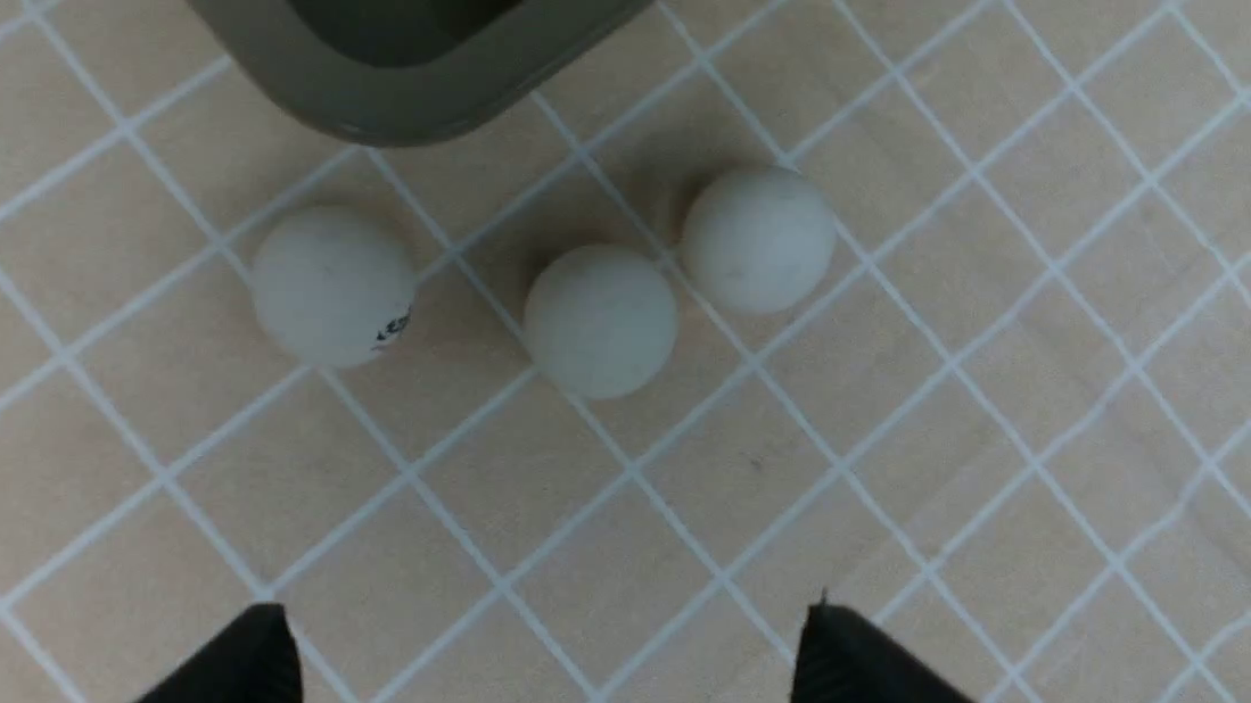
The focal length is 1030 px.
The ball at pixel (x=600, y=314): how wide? 39 mm wide.
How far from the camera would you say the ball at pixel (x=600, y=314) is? 254 mm, roughly.
